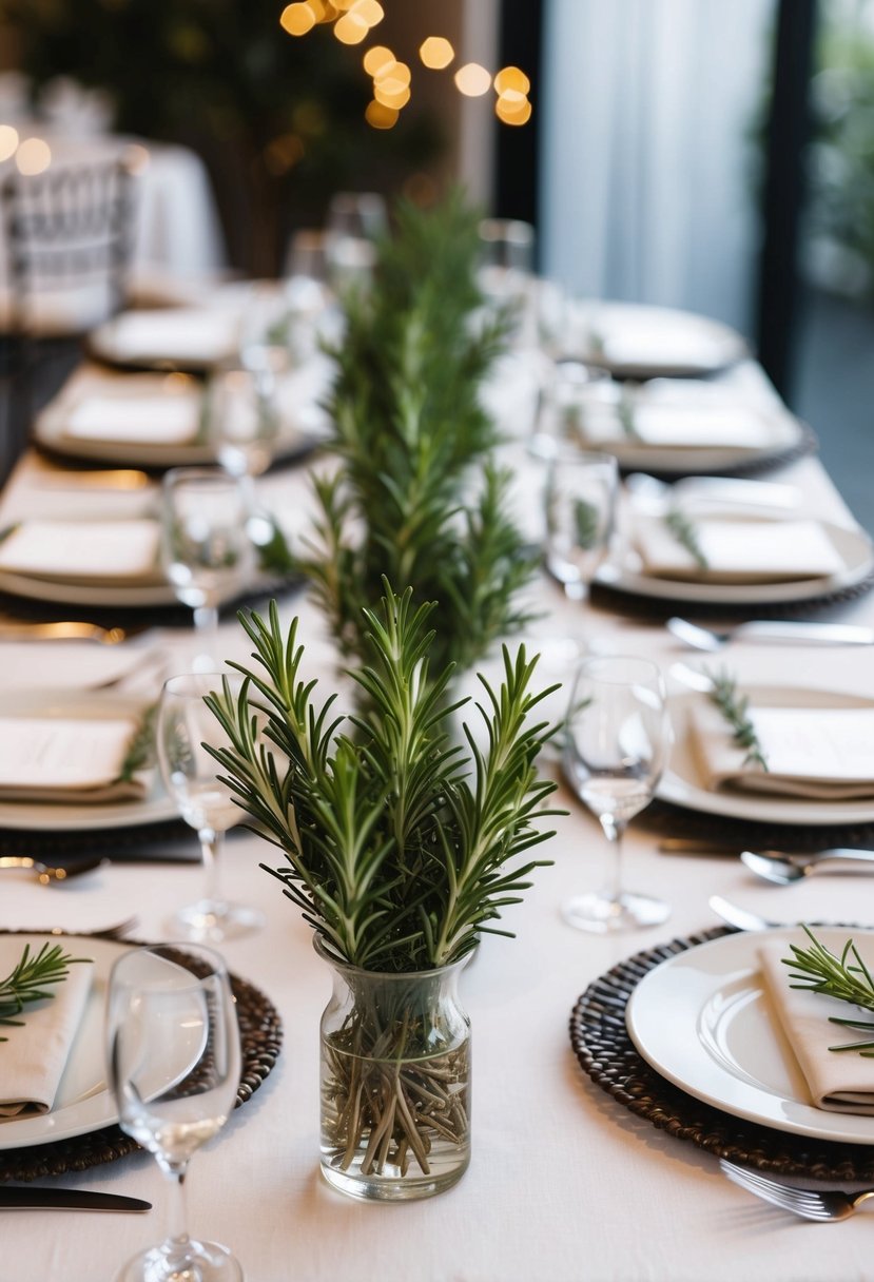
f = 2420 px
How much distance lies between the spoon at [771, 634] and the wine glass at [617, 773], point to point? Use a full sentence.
Measured in 3D, the distance from the spoon at [771, 634] to the wine glass at [617, 773] is 45 centimetres.
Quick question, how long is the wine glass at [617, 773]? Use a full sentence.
From one end to the other, the wine glass at [617, 773] is roughly 17 centimetres.
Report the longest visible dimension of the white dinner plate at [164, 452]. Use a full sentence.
Based on the photo, the length of the white dinner plate at [164, 452] is estimated at 29 centimetres.
